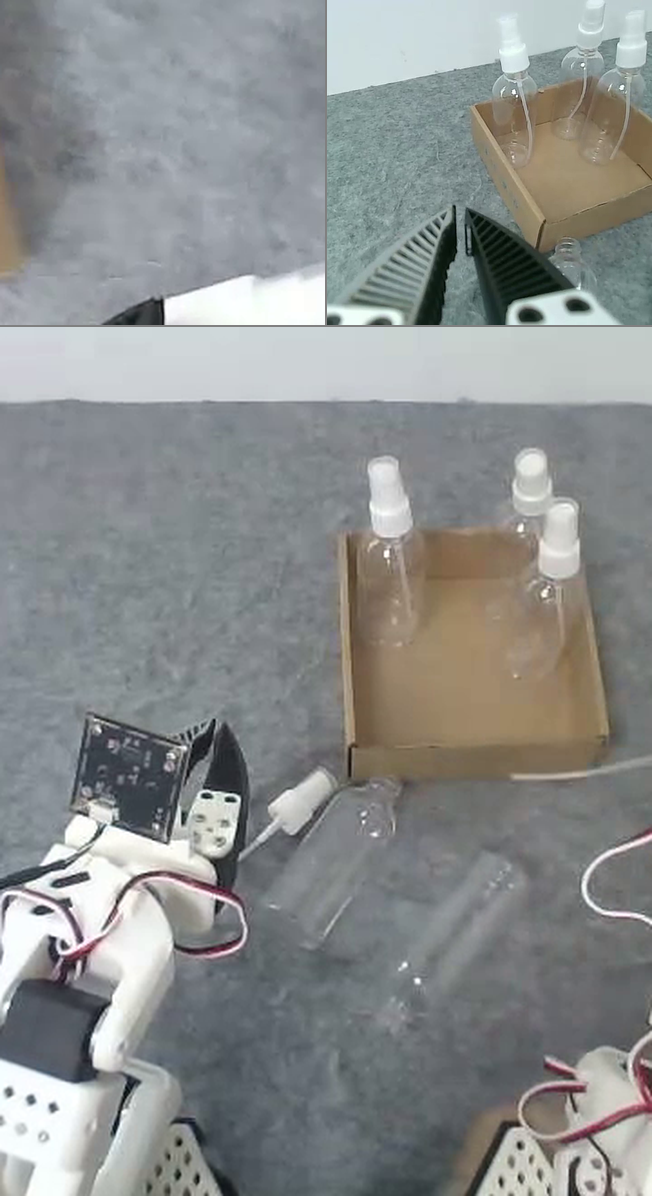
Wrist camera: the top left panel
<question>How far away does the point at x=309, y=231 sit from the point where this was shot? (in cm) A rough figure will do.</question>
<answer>21 centimeters</answer>
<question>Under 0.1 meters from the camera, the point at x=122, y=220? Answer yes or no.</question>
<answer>no</answer>
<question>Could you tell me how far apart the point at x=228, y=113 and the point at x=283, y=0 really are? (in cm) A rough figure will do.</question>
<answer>4 centimeters</answer>
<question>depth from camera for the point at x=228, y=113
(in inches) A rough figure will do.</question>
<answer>9 inches</answer>
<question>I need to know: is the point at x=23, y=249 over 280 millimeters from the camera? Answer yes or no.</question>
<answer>no</answer>
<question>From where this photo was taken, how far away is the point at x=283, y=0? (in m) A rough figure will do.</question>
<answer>0.22 meters</answer>
